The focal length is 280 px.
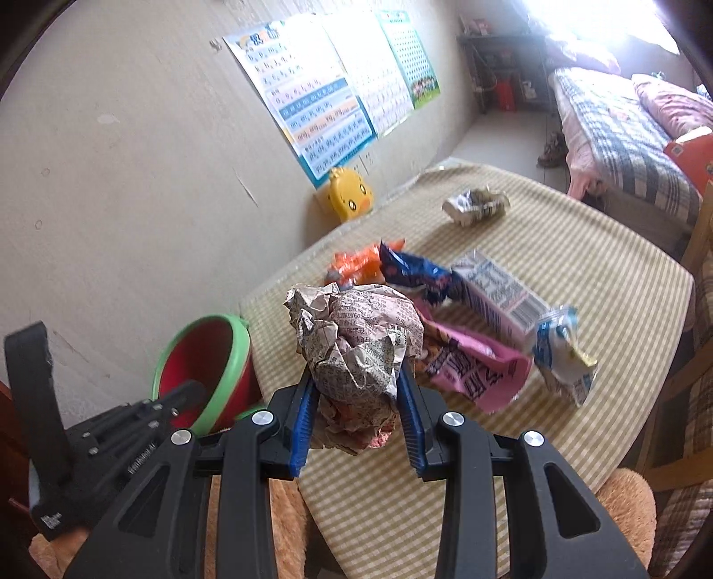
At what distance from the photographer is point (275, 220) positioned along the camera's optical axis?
28.80 inches

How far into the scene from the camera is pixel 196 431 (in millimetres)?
285

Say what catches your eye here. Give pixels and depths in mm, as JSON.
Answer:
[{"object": "checked tablecloth", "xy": [579, 275], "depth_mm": 247}, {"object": "crumpled newsprint ball", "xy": [357, 343], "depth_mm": 107}]

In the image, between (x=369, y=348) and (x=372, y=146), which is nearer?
(x=369, y=348)

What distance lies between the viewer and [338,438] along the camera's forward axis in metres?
0.11

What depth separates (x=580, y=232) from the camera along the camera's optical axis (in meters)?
0.28

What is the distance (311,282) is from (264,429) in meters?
0.37

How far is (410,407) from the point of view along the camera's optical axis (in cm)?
8.5

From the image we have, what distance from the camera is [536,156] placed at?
115.6 centimetres

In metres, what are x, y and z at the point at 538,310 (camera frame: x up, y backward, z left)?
(-0.009, -0.200, -0.157)

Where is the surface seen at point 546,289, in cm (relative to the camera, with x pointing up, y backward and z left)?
(1.2, -25.9, -21.6)

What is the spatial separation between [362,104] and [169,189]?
2.508 ft

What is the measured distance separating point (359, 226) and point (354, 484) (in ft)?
1.31

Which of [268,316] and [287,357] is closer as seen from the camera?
[287,357]

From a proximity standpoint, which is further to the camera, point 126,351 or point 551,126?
point 551,126

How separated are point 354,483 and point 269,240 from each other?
669 mm

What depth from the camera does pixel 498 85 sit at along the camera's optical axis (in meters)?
1.51

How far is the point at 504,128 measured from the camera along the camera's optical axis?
58.59 inches
